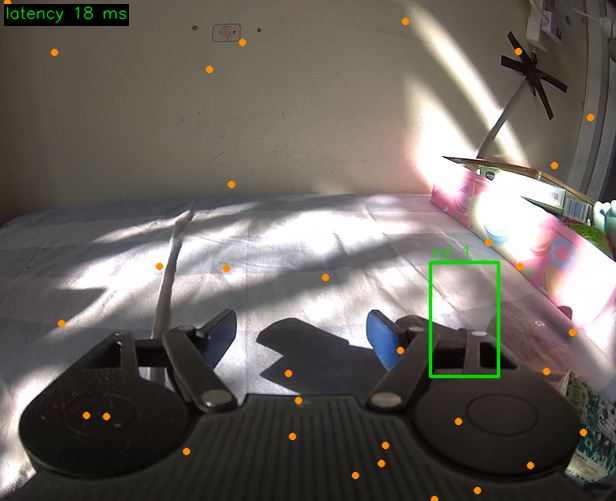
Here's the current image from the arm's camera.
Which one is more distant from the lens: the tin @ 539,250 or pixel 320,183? Pixel 320,183 sits farther back.
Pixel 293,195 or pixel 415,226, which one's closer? Closer: pixel 415,226
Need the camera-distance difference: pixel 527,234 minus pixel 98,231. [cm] -4.8 cm.
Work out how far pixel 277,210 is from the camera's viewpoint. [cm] Roughly 32.9 cm from the viewpoint.
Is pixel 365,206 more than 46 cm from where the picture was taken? No
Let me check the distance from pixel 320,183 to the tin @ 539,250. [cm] That's roughly 28.7 cm.
